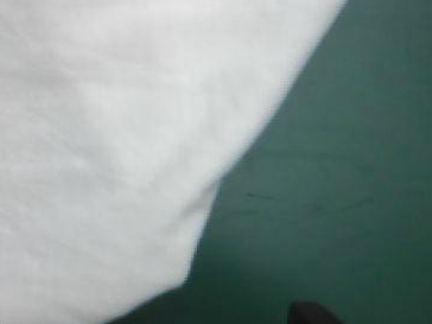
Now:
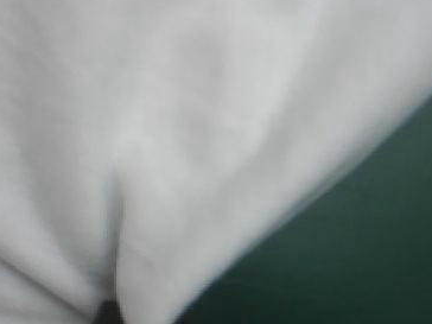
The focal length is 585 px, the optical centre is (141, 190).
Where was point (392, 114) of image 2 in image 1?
[278, 91]
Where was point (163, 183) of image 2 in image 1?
[117, 147]
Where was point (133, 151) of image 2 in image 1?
[95, 126]
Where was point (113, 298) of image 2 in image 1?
moved
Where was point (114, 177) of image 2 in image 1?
[82, 145]
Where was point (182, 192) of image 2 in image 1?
[131, 153]
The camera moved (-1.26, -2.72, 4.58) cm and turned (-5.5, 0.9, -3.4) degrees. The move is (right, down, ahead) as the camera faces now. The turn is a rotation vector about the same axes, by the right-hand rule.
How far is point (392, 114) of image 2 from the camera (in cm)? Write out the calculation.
Same point in image 1: (278, 91)
Lens distortion: small
Corrected for the turn = (278, 91) rotated by (5.5, -0.9, 3.4) degrees = (278, 41)
Parallax in x = 278 - 392 = -114 px
Pixels from centre = 278 - 141 = 137 px
Depth = (focal length * move right - pixels from centre * move ahead) / parallax = (585 * (-1.26) - 137 * 4.58) / (-114) = (-737.1 - 627.46) / (-114) = -1364.56 / (-114) = 12.0 cm
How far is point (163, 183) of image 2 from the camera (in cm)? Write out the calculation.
Same point in image 1: (117, 147)
Lens distortion: small
Corrected for the turn = (117, 147) rotated by (5.5, -0.9, 3.4) degrees = (112, 88)
Parallax in y = 88 - 183 = -95 px
Pixels from centre = 88 - 190 = -102 px
Depth = (focal length * move down - pixels from centre * move ahead) / parallax = (585 * (-2.72) - (-102) * 4.58) / (-95) = (-1591.2 - (-467.16)) / (-95) = -1124.04 / (-95) = 11.8 cm
